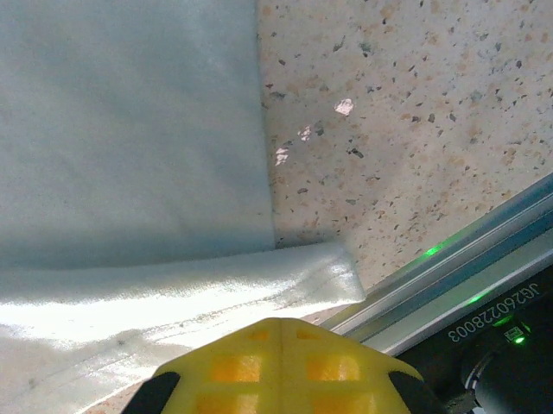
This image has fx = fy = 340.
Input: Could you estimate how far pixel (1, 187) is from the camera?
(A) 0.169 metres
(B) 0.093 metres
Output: (B) 0.093 metres
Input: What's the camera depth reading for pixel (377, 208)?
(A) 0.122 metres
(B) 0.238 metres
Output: (A) 0.122 metres
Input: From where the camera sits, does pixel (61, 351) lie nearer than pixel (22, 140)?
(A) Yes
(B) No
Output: (B) No
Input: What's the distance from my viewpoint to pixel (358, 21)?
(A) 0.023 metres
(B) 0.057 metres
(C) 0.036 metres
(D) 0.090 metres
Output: (D) 0.090 metres
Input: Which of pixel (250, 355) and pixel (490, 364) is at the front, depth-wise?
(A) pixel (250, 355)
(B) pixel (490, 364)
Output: (A) pixel (250, 355)
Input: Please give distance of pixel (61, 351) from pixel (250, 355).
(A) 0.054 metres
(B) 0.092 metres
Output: (B) 0.092 metres
